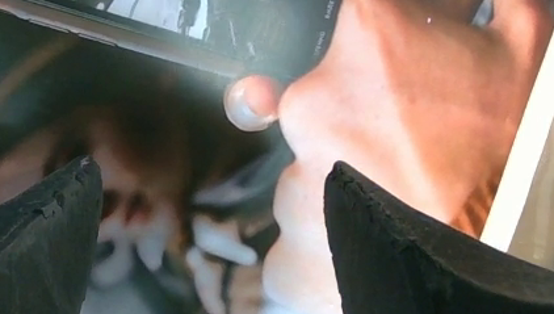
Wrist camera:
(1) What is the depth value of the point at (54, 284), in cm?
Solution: About 10.8 centimetres
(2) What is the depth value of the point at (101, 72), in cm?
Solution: About 13.8 centimetres
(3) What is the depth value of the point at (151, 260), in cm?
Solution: About 16.1 centimetres
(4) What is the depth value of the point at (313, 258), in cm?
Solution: About 18.9 centimetres
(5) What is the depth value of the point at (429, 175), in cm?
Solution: About 19.9 centimetres
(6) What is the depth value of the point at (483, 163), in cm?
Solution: About 21.2 centimetres
